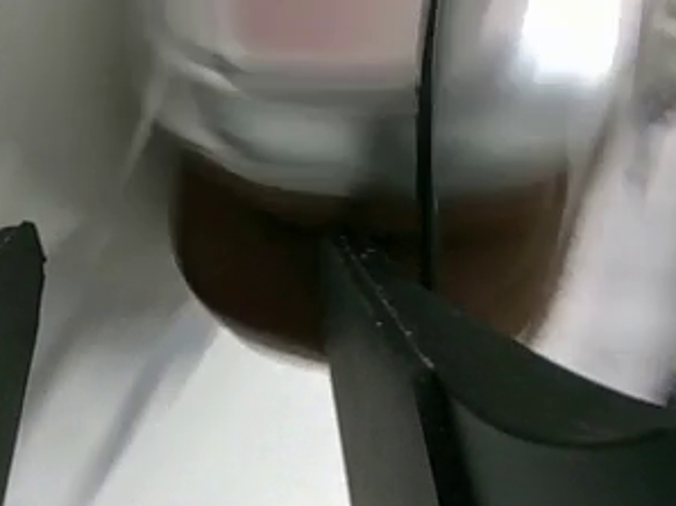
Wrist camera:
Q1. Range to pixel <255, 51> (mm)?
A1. 119 mm

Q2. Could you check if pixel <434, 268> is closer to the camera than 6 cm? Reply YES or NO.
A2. NO

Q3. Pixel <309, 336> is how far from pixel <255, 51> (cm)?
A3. 5.3 cm

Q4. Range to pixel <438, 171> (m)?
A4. 0.128 m

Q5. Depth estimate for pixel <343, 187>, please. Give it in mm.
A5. 135 mm

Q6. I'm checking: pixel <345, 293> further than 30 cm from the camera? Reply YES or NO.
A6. NO

